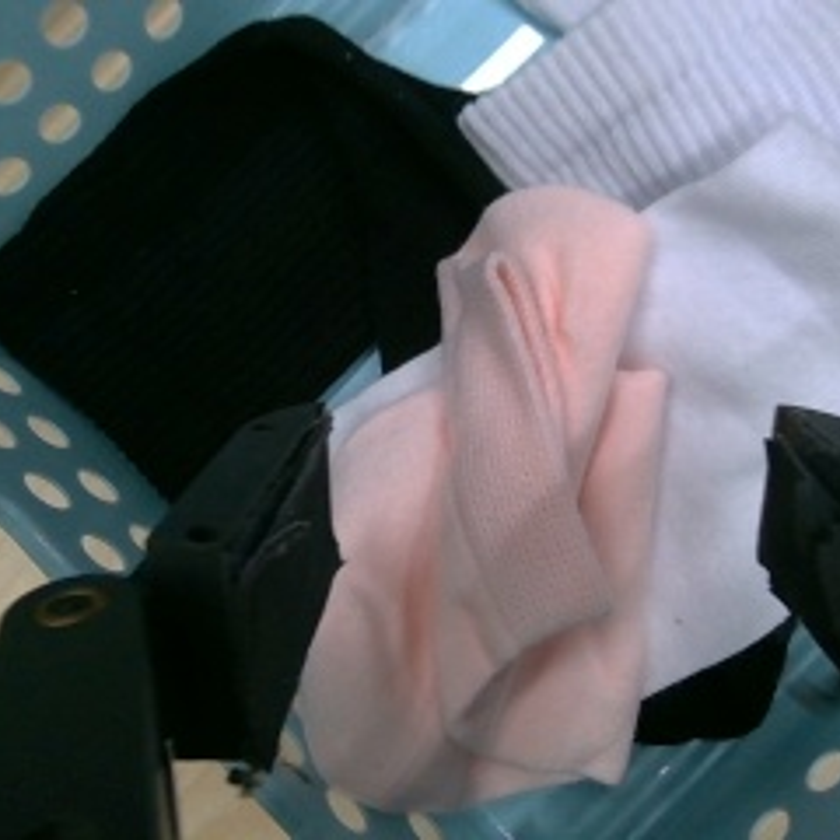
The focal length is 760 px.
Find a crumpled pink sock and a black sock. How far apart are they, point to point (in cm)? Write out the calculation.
Crumpled pink sock: at (530, 526), depth ≈ 12.6 cm
Black sock: at (215, 246), depth ≈ 16.3 cm
Difference in the image plane ≈ 8.6 cm
Depth difference = 16.3 - 12.6 = 3.7 cm
Total distance = √(difference in the image plane² + depth difference²) = √(8.6² + 3.7²) = 9.4 cm
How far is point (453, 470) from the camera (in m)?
0.134
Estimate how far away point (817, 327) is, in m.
0.137
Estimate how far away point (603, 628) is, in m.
0.141
